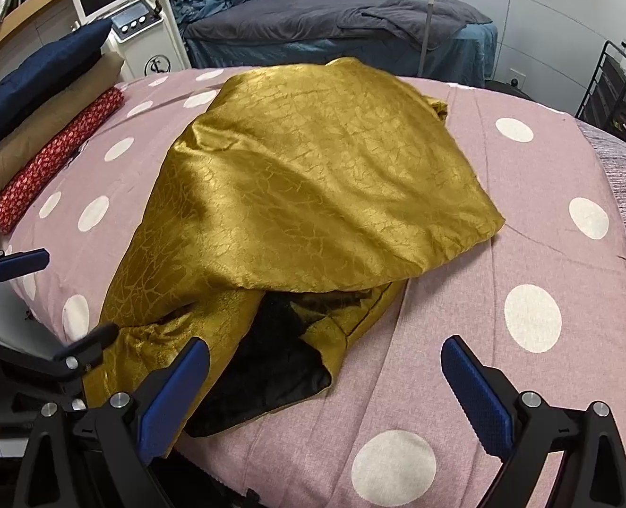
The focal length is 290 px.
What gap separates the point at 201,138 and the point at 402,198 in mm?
152

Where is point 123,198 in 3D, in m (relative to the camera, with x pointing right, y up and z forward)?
(-0.294, 0.086, 0.376)

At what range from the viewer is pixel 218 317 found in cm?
13.3

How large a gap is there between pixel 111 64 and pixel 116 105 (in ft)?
0.395

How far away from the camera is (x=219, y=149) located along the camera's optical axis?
186 mm

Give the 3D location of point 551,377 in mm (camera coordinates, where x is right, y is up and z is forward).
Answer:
(206, -108, 171)

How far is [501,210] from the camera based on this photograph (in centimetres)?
27.8

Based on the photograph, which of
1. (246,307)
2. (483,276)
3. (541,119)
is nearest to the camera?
(246,307)

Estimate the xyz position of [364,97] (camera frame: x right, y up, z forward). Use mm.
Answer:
(42, 131, 217)

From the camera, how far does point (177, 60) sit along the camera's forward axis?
1042 mm

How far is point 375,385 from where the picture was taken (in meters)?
0.199

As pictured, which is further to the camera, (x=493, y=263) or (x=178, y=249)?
(x=493, y=263)

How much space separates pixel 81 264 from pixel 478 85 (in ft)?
3.945

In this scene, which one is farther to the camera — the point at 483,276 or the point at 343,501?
the point at 483,276

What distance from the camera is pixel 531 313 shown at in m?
0.208

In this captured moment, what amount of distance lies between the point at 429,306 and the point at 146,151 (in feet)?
1.645

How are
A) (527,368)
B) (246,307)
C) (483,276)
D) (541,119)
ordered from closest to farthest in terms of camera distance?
1. (246,307)
2. (527,368)
3. (483,276)
4. (541,119)

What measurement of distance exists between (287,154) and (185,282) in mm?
112

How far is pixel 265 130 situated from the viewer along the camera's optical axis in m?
0.199

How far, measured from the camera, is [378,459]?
0.546 ft

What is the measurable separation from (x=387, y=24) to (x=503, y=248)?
2.671 ft

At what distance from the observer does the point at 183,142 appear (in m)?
0.194

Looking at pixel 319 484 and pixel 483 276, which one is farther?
pixel 483 276
